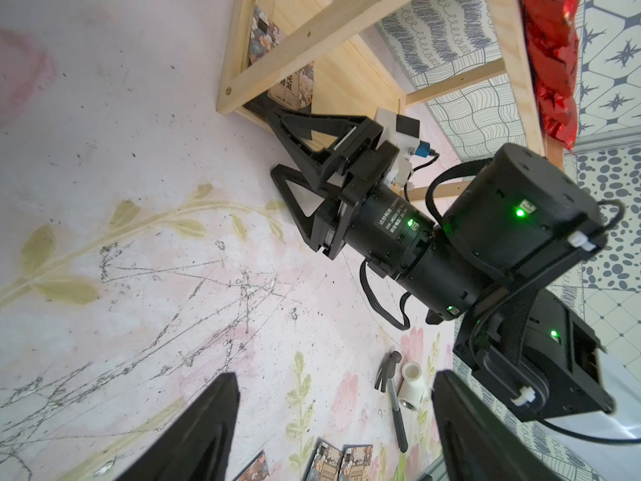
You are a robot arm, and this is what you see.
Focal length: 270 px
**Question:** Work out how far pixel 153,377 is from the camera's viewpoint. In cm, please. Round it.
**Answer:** 21

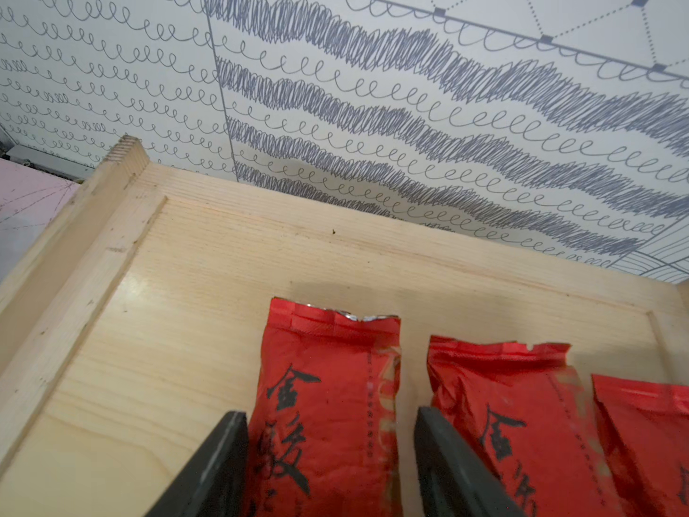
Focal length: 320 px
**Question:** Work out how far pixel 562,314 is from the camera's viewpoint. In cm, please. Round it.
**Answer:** 16

